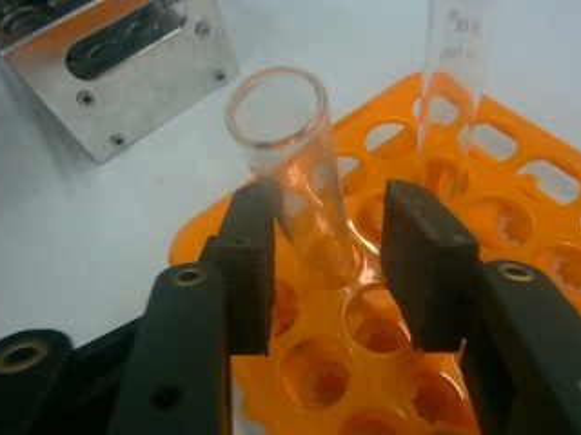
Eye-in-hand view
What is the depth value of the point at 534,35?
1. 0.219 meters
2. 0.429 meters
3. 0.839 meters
1
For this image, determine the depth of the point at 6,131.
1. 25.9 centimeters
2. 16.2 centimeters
1
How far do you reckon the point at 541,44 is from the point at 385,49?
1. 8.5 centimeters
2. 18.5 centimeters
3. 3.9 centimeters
1
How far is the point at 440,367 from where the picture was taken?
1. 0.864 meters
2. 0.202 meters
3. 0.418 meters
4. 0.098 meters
4
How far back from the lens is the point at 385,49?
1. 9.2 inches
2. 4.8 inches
1
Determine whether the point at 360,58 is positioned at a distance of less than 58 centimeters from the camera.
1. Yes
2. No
1
